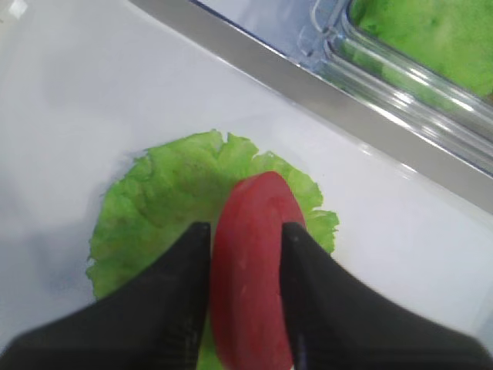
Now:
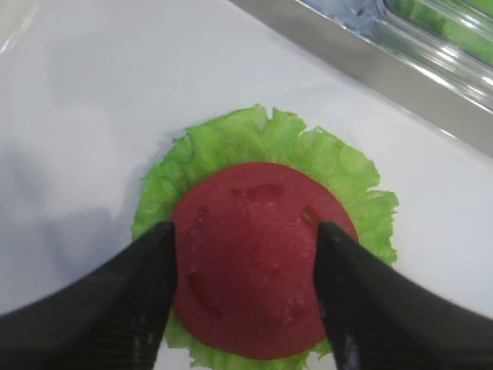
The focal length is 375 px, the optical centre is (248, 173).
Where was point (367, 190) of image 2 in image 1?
[312, 209]
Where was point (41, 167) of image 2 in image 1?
[4, 181]
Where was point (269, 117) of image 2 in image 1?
[225, 141]
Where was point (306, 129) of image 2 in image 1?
[258, 153]
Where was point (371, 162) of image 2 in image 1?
[316, 184]
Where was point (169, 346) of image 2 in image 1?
hidden
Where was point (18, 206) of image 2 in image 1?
out of view
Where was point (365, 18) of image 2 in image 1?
[315, 59]
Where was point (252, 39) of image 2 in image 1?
[213, 69]
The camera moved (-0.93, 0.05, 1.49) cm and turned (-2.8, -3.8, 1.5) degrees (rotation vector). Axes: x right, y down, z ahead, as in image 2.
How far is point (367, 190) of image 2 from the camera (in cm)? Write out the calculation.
Same point in image 1: (312, 209)
Lens distortion: small
Without the rotation = (312, 209) rotated by (2.8, 3.8, -1.5) degrees = (338, 189)
Shift in x = 338 - 367 = -29 px
Pixels from centre = 338 - 248 = 90 px
Depth = (focal length × move right - pixels from centre × move ahead) / shift = (375 × (-0.93) - 90 × 1.49) / (-29) = (-348.75 - 134.1) / (-29) = -482.85 / (-29) = 16.7 cm
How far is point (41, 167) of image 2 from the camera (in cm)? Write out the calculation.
Same point in image 1: (4, 181)
Lens distortion: small
Without the rotation = (4, 181) rotated by (2.8, 3.8, -1.5) degrees = (38, 169)
Shift in x = 38 - 41 = -3 px, too small to triangulate
Depth by eye ≈ 18.1 cm
